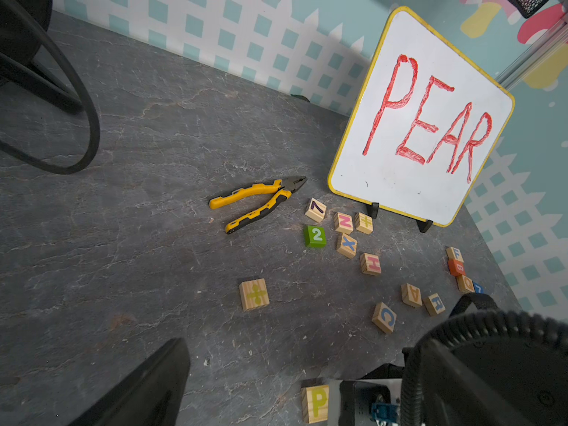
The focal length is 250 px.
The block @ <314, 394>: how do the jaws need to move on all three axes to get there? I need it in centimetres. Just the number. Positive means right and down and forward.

[1.4, 20.1, 9.6]

